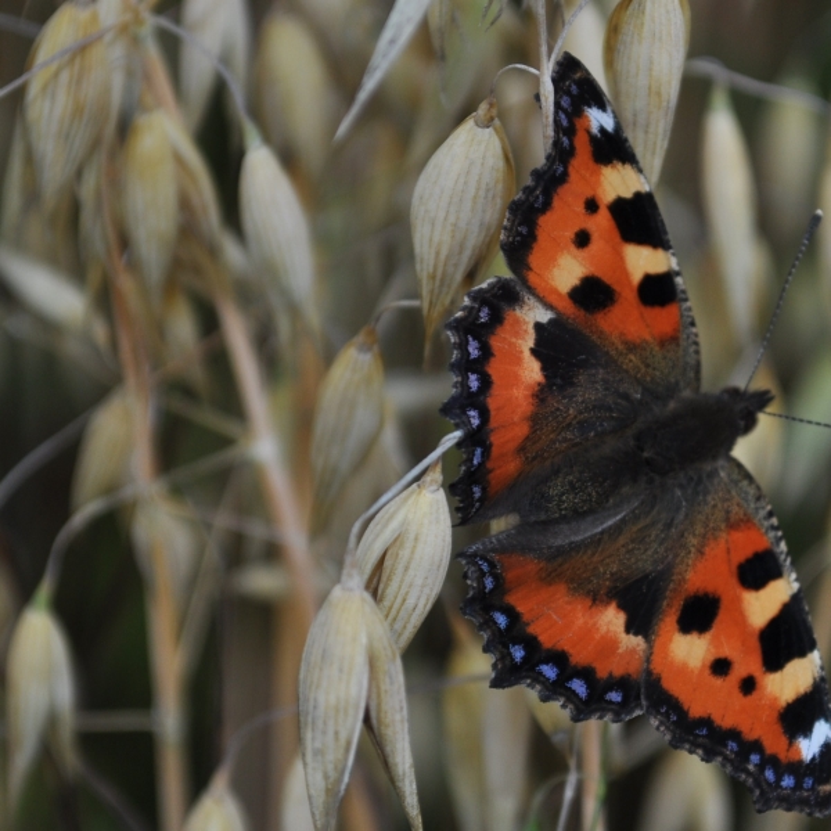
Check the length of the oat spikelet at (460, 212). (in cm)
1.8 cm

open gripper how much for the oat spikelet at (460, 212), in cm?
0.7 cm

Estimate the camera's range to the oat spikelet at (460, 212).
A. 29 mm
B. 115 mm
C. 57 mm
B. 115 mm

